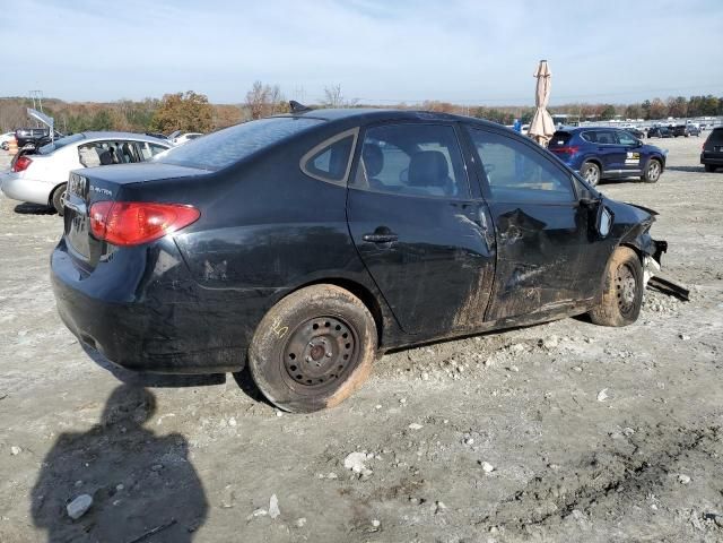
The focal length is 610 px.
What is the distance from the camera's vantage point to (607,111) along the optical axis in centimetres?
7912

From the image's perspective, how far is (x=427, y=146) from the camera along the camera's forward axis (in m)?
3.79

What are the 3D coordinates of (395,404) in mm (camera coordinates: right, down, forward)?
(208, 800, 3705)

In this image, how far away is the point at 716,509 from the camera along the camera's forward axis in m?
2.72

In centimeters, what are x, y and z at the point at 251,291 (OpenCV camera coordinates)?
(-56, 10, 310)

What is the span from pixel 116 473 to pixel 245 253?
3.99 feet

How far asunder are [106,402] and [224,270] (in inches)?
52.6

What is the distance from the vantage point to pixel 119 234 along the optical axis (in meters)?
2.95

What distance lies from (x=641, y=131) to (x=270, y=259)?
53901mm

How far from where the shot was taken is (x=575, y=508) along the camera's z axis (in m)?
2.73

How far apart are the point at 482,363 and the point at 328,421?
1343 millimetres

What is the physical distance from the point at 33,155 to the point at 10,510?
935cm

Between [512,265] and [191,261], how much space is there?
2094 mm

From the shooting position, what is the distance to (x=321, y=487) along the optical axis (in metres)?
2.88

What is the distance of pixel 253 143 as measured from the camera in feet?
11.4

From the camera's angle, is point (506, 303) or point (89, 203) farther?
point (506, 303)

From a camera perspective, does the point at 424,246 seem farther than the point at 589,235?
No

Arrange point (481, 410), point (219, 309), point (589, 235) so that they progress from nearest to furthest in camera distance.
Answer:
point (219, 309)
point (481, 410)
point (589, 235)

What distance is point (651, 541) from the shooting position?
99.1 inches

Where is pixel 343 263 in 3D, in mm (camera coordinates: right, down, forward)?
(-95, -46, 3328)

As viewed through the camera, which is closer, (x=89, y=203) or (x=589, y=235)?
(x=89, y=203)

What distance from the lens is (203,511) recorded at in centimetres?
268

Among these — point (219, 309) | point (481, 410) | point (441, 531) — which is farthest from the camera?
point (481, 410)
